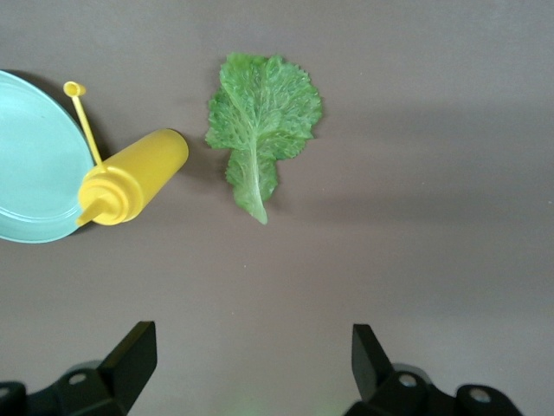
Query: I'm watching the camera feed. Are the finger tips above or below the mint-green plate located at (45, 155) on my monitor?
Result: below
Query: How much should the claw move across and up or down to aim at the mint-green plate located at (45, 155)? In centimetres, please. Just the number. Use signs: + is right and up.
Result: -25.4, 9.6
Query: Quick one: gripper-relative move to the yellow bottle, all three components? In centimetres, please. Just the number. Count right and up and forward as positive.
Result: -10.4, 7.0, 9.4
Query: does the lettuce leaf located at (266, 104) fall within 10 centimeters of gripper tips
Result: no
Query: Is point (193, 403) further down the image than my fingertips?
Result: yes
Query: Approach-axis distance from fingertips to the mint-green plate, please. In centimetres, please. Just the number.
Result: 23.0
